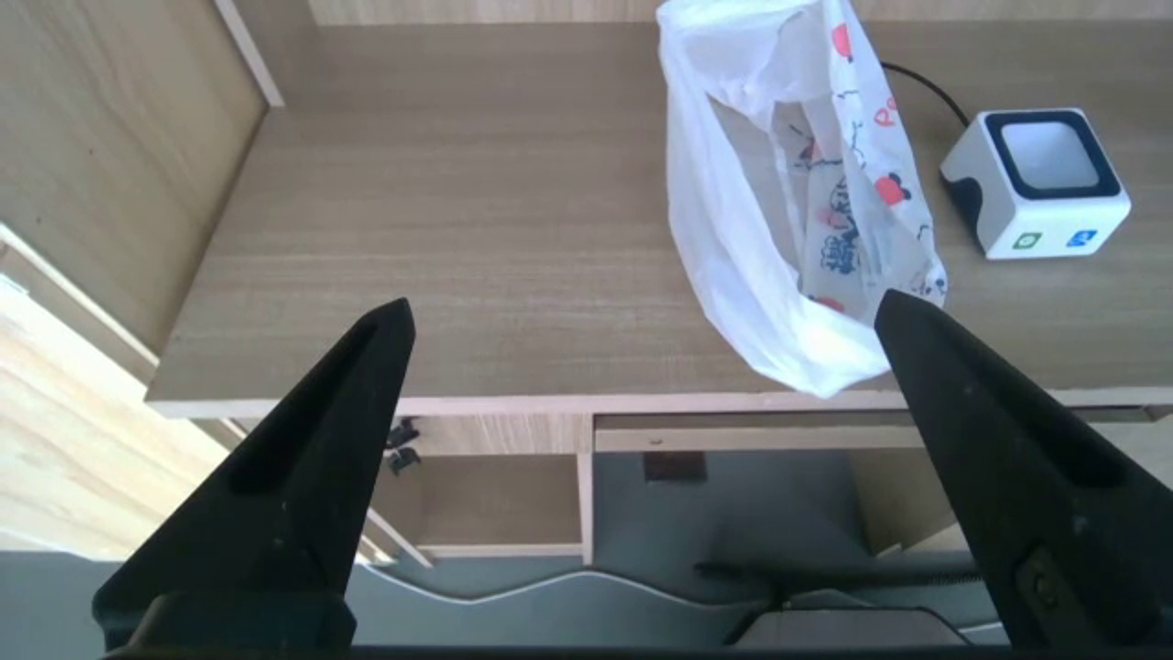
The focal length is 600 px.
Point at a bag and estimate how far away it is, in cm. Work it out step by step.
Position in the image: (800, 219)
Edges: (671, 221), (910, 150)
Apparent size = sqrt((910 - 671)**2 + (221 - 150)**2) = 249 px
Real size ~ 20.0 cm
Distance from the camera = focal length * real size / apparent size = 600 * 20.0 / 249 = 48.2 cm
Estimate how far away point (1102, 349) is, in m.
0.458
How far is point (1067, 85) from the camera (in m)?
0.639
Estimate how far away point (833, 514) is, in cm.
109.8
